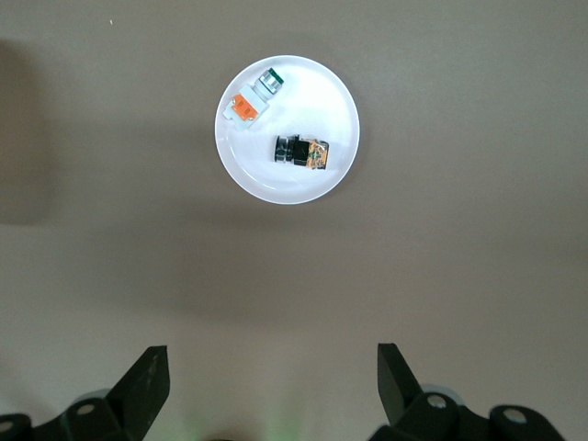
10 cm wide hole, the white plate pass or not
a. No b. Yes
a.
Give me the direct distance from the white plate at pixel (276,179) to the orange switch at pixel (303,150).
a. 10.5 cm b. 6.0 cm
b.
